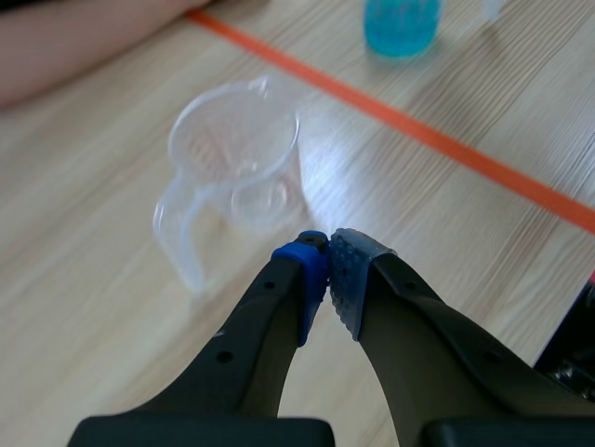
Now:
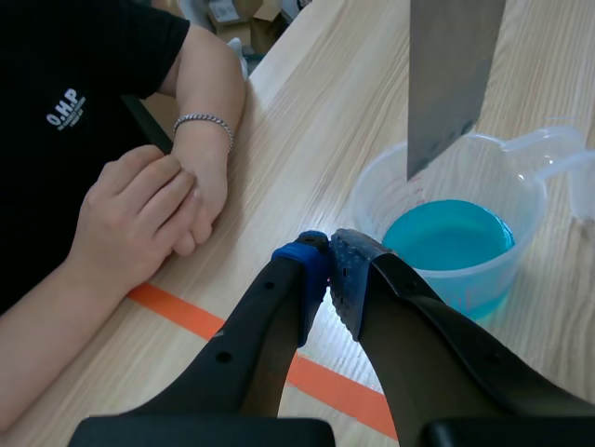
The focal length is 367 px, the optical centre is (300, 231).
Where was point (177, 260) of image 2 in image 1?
[223, 0]
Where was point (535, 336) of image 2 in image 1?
[430, 69]
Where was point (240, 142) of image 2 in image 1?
out of view
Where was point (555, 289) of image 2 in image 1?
[453, 52]
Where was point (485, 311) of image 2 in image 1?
[409, 44]
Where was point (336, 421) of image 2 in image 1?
[307, 87]
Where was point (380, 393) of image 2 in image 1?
[336, 79]
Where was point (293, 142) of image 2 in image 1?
out of view
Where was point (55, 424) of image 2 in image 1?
[122, 71]
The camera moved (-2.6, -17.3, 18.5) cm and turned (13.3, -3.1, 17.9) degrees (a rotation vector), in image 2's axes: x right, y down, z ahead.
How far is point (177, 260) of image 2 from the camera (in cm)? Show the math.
In image 1: (223, 0)
Lens distortion: small
With the camera's turn undone = (223, 0) rotated by (-13.3, 3.1, -17.9) degrees = (202, 133)
Parallax in y = 133 - 260 = -127 px
Pixels from centre = 133 - 231 = -98 px
Depth = (focal length · move down - pixels from centre · move ahead) / parallax = (367 · (-17.3) - (-98) · 18.5) / (-127) = (-6349.1 - (-1813)) / (-127) = -4536.1 / (-127) = 35.7 cm
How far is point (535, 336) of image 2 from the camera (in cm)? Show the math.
In image 1: (430, 69)
Lens distortion: small
With the camera's turn undone = (430, 69) rotated by (-13.3, 3.1, -17.9) degrees = (401, 128)
Parallax in y = 128 - 336 = -208 px
Pixels from centre = 128 - 231 = -103 px
Depth = (focal length · move down - pixels from centre · move ahead) / parallax = (367 · (-17.3) - (-103) · 18.5) / (-208) = (-6349.1 - (-1905.5)) / (-208) = -4443.6 / (-208) = 21.4 cm
